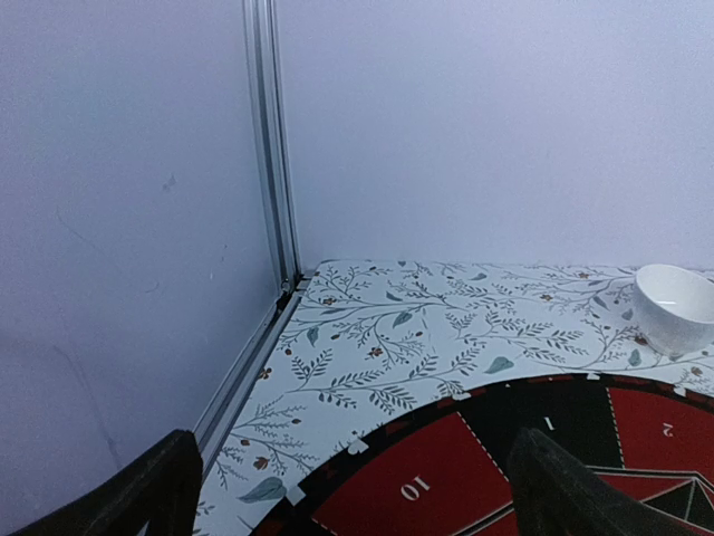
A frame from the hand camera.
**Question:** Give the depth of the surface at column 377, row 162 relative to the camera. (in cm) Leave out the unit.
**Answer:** 46.8

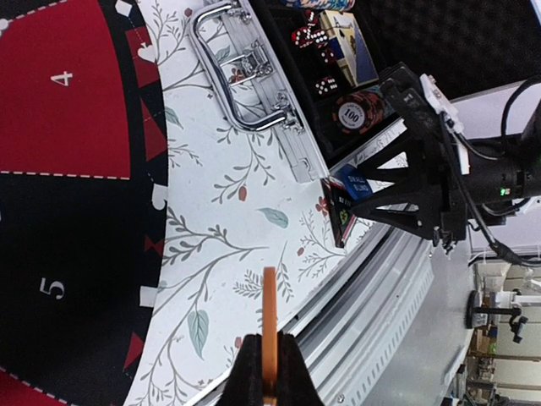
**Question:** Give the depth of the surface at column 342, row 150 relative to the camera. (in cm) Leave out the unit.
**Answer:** 23.9

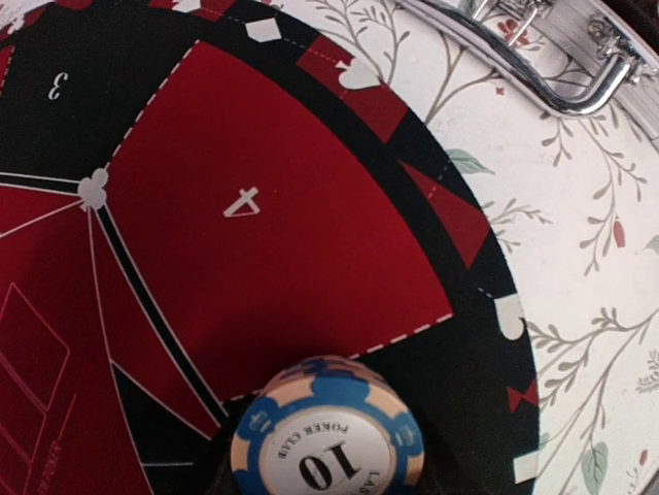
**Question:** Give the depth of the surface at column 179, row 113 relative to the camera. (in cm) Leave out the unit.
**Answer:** 11.2

